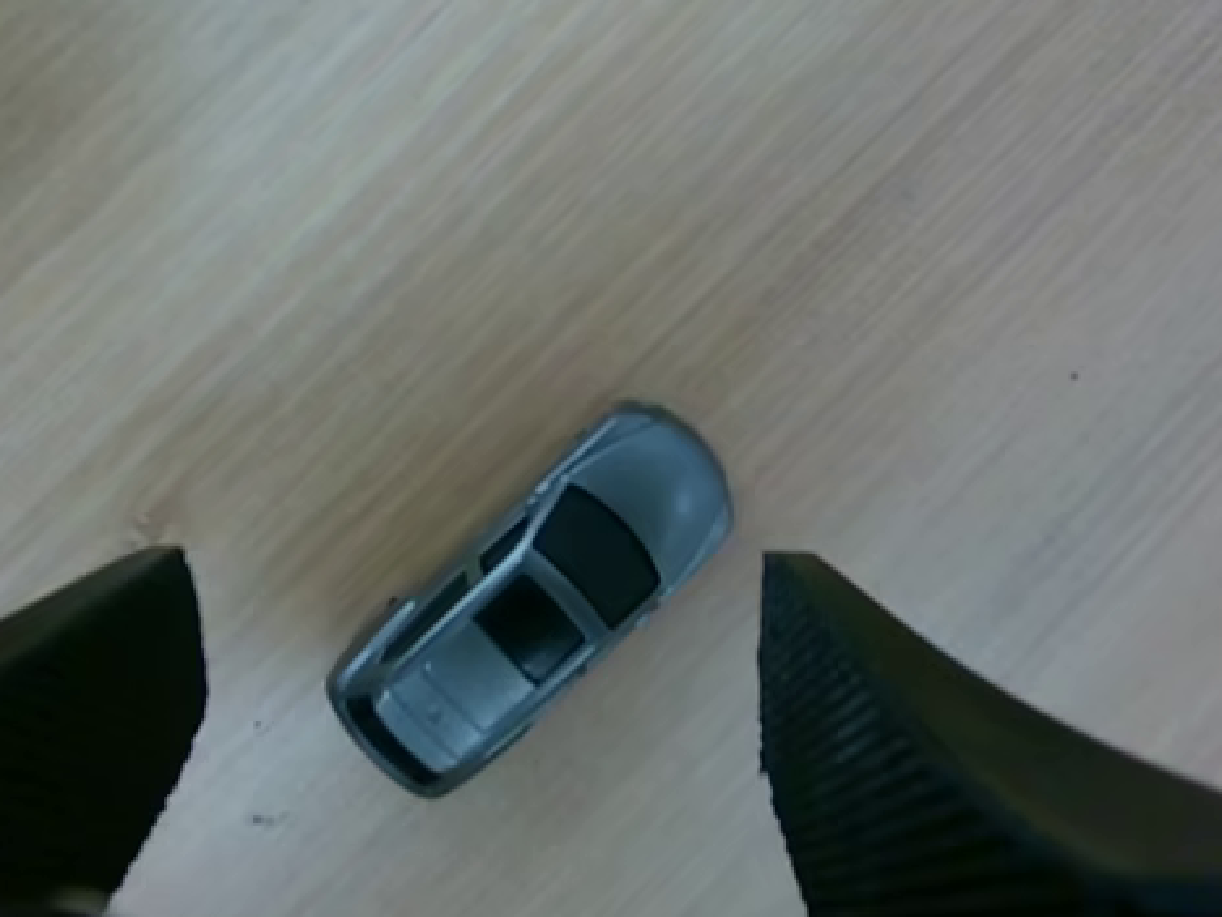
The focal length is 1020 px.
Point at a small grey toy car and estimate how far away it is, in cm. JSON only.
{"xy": [528, 602], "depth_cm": 14.0}
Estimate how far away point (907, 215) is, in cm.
17.0
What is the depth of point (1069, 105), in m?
0.172
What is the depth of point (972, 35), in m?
0.172
